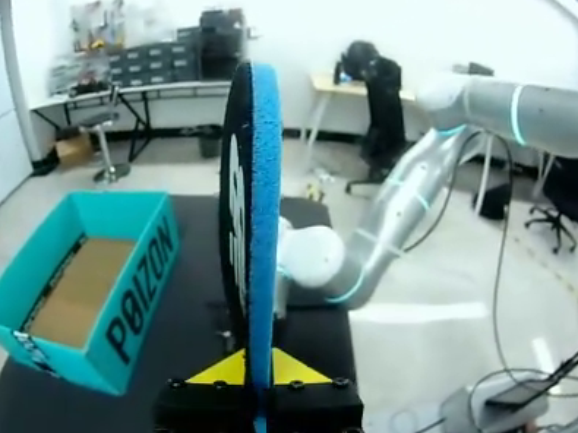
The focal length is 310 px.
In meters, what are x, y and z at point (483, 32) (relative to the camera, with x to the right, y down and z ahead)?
(2.105, -1.963, 2.367)

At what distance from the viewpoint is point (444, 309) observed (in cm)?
154.0

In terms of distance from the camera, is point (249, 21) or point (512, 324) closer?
point (512, 324)

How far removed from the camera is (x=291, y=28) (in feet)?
8.105

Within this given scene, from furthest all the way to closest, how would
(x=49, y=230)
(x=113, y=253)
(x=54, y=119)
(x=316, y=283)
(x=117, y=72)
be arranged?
(x=54, y=119), (x=117, y=72), (x=113, y=253), (x=49, y=230), (x=316, y=283)

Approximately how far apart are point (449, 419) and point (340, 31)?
2.958 m

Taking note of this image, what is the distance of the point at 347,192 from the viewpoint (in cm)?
244.8

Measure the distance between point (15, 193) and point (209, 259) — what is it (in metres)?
2.963

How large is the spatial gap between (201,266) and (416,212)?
1.547 ft

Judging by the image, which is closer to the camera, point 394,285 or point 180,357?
point 180,357

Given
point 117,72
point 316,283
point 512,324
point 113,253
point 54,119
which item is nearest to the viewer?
point 316,283

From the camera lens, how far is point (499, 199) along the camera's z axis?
2.270 meters

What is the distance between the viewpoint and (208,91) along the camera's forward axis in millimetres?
2901

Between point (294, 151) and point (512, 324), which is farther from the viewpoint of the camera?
point (294, 151)

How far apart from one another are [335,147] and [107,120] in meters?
2.196

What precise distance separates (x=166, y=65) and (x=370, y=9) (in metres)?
1.937

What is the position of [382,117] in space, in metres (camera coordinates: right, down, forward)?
(0.618, -0.646, 1.890)

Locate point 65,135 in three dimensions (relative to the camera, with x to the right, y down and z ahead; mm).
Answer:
(-2414, -940, 2652)

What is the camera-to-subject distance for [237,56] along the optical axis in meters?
2.271

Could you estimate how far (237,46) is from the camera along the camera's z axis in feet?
7.261

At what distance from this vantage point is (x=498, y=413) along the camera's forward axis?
2.421ft

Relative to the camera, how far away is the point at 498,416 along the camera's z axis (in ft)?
2.393

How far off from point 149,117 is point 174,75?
2.839 ft
